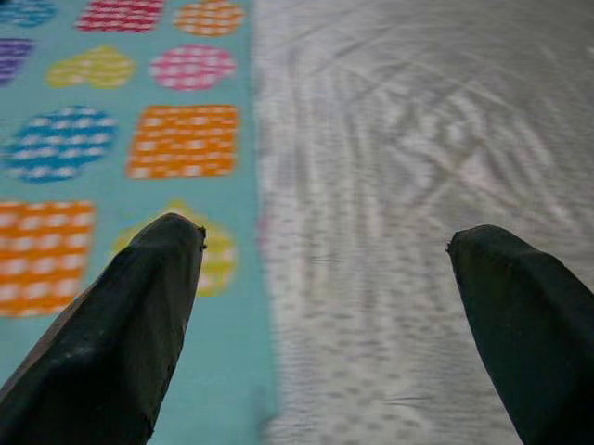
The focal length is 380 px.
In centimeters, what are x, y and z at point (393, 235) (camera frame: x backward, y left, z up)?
(-43.8, -10.8, -1.8)

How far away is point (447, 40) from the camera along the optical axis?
712 mm

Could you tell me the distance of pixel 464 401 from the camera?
335mm

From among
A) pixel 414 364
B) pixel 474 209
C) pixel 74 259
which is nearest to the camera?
pixel 414 364

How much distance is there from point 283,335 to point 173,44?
530mm

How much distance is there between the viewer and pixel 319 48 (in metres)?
0.67

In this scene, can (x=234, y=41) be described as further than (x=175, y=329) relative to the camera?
Yes

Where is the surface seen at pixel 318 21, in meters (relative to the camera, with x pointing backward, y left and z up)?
(-0.723, -0.037, 0.378)

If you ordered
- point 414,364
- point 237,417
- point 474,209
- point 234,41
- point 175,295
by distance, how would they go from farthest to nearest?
point 234,41 → point 474,209 → point 414,364 → point 237,417 → point 175,295

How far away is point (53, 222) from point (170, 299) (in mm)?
418

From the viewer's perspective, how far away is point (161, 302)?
72mm

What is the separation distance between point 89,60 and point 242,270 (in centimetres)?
45.6

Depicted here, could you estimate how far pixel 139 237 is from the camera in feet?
0.27

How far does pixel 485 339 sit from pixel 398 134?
48.8cm

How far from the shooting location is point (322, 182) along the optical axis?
1.570 feet

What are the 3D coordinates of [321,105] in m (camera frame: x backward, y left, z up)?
(-0.571, -0.034, 0.172)

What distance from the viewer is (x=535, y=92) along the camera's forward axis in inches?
24.64

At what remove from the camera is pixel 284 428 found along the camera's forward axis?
1.033ft

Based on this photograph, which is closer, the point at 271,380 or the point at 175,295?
the point at 175,295

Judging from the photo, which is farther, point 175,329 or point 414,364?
point 414,364

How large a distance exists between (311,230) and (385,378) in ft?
0.56

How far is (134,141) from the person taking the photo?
0.50m

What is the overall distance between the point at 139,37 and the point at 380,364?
2.091 ft
